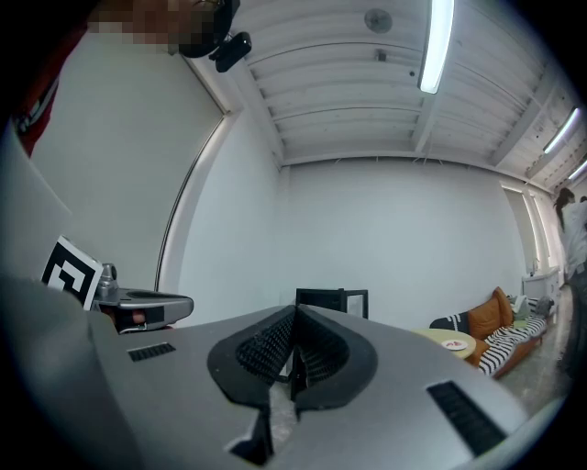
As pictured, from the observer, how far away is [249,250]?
124.8 centimetres

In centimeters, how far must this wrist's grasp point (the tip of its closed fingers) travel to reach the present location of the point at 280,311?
1.2

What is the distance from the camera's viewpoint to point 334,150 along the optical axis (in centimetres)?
173.9

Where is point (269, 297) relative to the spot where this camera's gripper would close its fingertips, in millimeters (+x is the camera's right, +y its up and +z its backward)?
(-305, -675, -1414)

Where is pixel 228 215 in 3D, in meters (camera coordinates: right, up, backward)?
(-0.512, 0.157, -0.987)

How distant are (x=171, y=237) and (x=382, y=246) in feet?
6.071

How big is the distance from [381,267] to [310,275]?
30.64 inches

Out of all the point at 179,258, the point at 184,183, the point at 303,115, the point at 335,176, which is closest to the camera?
the point at 179,258

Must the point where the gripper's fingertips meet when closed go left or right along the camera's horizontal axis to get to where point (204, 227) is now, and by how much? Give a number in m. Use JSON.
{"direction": "left", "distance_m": 0.560}

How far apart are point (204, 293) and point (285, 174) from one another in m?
1.849

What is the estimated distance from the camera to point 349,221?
5.170 feet

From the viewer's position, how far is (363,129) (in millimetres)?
1483

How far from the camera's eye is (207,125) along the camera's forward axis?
0.898m

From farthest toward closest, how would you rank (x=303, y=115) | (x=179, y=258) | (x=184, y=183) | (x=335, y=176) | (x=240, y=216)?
(x=335, y=176) → (x=303, y=115) → (x=240, y=216) → (x=184, y=183) → (x=179, y=258)

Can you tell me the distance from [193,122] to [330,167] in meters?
1.751

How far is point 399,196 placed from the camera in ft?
4.874

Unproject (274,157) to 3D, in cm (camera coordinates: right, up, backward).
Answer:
(-31.0, 115.0, -185.1)

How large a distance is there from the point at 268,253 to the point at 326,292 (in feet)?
2.709

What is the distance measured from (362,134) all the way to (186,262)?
2358 mm

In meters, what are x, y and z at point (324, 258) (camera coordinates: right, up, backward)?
(0.320, -0.256, -1.526)

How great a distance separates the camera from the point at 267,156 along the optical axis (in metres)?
1.628

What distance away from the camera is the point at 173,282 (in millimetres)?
574

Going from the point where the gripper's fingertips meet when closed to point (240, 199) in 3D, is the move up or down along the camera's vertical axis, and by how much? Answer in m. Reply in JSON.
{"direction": "up", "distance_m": 0.367}

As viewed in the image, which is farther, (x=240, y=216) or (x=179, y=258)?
(x=240, y=216)

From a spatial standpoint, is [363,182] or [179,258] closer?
[179,258]

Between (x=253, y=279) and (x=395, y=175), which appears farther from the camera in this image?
(x=395, y=175)

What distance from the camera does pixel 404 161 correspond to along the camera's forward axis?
5.275ft
